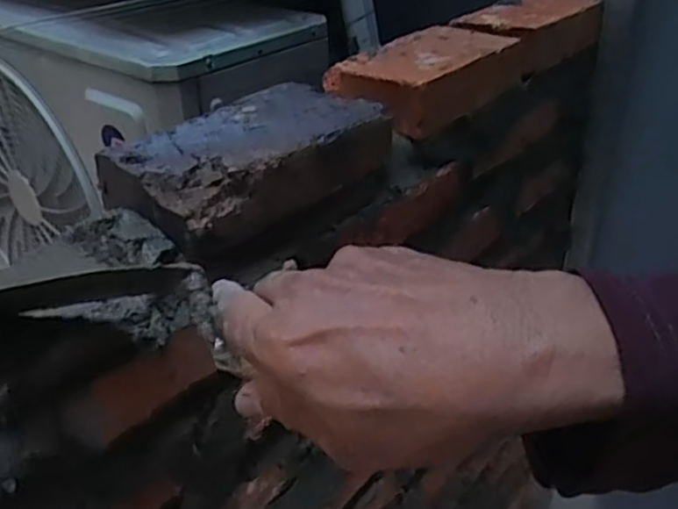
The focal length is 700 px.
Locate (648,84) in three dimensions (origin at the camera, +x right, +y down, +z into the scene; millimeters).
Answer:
(316, -173, 714)

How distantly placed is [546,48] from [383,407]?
55.4cm

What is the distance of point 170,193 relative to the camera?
1.321 ft

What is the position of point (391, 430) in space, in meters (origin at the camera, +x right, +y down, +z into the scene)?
(0.018, 0.058, 0.233)

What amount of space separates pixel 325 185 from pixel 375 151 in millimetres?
60

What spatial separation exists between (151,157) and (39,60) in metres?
0.522

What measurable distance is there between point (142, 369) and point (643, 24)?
0.619 metres

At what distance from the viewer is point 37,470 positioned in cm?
34.5

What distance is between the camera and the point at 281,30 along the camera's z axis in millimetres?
832

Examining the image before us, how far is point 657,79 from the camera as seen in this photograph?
69.5 centimetres

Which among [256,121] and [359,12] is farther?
[359,12]

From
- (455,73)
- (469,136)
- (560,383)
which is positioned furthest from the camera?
(469,136)

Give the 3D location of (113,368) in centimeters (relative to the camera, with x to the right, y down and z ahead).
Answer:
(-12.0, 6.0, 37.2)

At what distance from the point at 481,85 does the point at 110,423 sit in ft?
1.319

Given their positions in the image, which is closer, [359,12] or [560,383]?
[560,383]

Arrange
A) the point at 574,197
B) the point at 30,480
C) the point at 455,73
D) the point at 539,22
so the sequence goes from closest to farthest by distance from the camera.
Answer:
the point at 30,480
the point at 455,73
the point at 539,22
the point at 574,197

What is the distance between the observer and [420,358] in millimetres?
229

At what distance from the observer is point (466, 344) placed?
22.5 cm

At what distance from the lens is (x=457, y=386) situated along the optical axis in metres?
0.223

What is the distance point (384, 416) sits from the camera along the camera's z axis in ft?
0.760

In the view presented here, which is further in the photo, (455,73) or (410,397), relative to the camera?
(455,73)

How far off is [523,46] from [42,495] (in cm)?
54.1

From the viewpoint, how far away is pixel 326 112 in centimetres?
48.6
